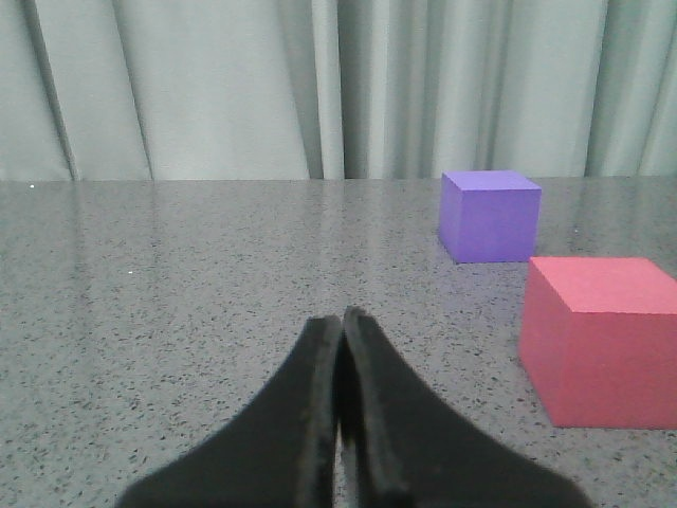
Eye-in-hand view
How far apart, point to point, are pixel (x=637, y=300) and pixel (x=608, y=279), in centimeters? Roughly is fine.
~2 cm
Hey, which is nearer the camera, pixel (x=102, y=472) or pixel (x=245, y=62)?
Closer: pixel (x=102, y=472)
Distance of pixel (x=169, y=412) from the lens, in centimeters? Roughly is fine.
The camera is 25 cm from pixel (x=169, y=412).
